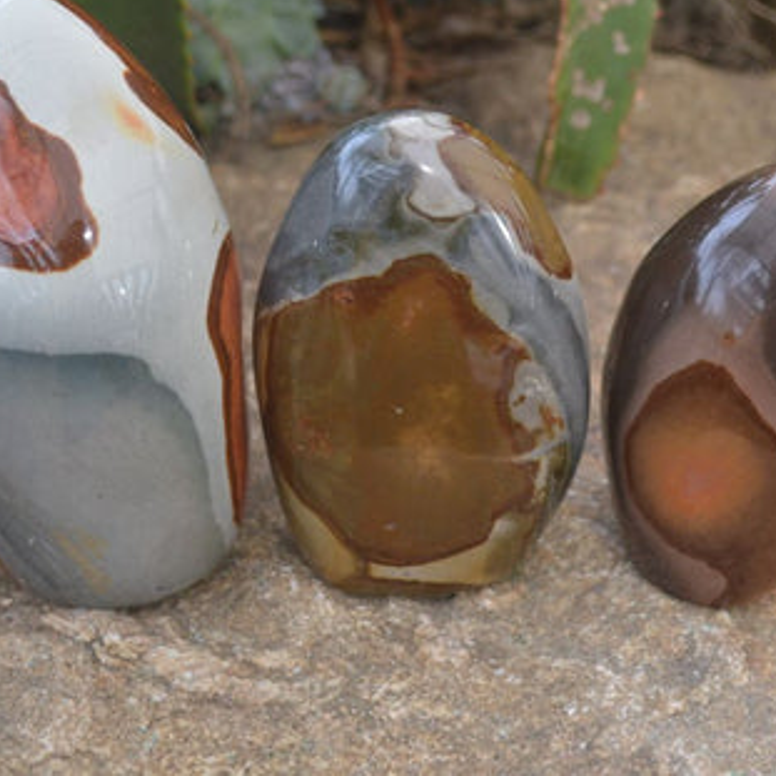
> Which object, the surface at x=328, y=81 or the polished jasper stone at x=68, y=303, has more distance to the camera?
the surface at x=328, y=81
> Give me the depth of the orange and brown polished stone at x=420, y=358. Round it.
roughly 51 cm
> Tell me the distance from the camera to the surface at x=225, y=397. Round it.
roughly 53 cm
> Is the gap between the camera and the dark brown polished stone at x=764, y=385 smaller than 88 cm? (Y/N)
Y
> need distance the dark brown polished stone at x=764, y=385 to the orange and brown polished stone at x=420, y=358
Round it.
roughly 7 cm
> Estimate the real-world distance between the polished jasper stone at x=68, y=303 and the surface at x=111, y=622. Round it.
roughly 8 cm
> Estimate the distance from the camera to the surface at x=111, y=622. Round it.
roughly 53 cm
